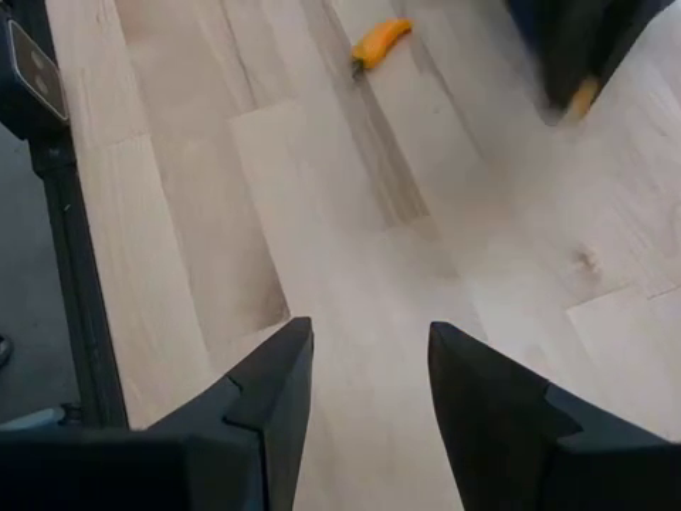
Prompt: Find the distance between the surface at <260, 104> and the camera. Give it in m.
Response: 0.287m

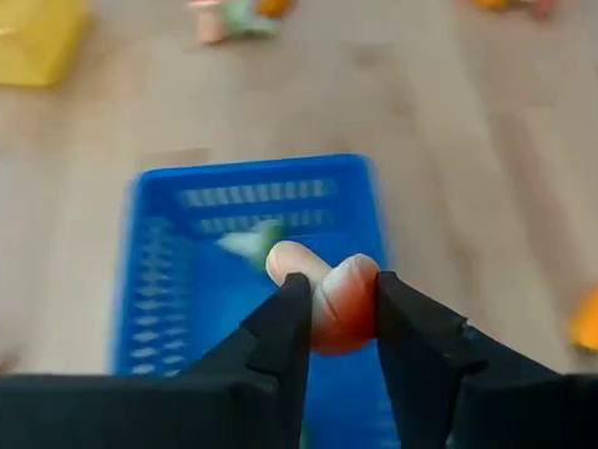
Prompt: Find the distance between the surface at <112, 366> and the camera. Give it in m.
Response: 0.153m

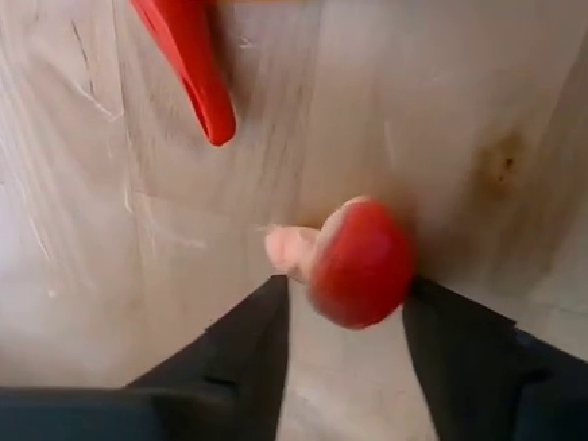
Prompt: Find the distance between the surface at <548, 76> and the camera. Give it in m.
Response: 0.075m

